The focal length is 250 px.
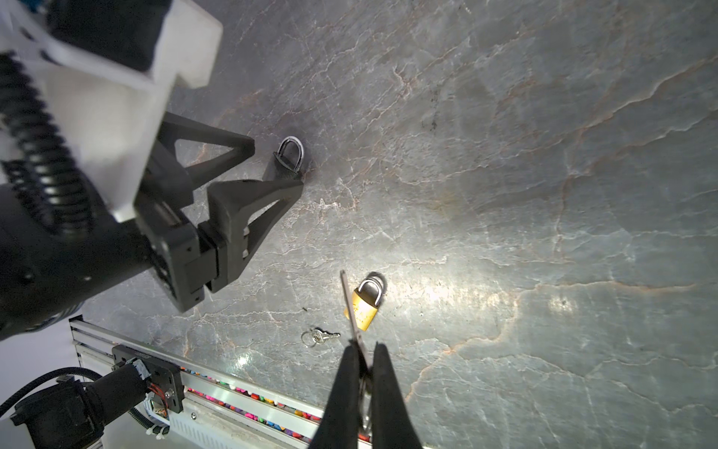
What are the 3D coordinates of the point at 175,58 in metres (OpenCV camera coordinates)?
(-0.073, -0.058, 0.098)

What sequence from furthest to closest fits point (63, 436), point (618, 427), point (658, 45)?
point (63, 436)
point (618, 427)
point (658, 45)

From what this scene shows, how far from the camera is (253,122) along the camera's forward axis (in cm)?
24.3

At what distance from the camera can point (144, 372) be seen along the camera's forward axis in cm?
40.1

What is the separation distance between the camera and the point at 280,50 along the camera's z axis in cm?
21.8

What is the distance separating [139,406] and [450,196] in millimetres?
646

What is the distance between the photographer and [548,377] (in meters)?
0.17

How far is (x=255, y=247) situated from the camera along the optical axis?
179 millimetres

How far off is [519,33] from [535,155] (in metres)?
0.07

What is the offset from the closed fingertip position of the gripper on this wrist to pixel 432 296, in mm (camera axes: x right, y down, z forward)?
(54, 7, 96)

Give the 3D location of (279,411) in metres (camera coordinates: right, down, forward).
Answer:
(-0.098, 0.215, 0.296)

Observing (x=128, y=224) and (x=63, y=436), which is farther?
(x=63, y=436)

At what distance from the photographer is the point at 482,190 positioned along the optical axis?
166mm

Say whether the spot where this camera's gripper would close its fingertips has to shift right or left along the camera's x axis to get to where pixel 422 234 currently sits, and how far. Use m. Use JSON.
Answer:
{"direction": "right", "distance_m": 0.046}

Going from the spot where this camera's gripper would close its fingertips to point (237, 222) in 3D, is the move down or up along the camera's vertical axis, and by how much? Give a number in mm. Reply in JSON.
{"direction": "up", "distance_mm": 47}

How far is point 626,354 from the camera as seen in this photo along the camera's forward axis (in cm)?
14.6

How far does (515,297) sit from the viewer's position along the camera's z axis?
0.17 metres

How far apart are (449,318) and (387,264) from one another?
0.06 meters

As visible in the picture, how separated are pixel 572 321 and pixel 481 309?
5.1 cm

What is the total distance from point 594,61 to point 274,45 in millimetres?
227

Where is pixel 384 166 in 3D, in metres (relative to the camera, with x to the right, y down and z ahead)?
(0.016, -0.035, 0.192)

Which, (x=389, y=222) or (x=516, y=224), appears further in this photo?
(x=389, y=222)

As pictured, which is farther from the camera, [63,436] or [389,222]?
[63,436]

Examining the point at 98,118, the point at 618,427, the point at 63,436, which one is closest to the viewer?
the point at 98,118

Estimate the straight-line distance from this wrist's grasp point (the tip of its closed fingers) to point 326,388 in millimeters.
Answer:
197

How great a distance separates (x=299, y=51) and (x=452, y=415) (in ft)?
0.99

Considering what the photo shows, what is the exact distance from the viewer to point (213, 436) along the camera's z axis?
36.1 centimetres
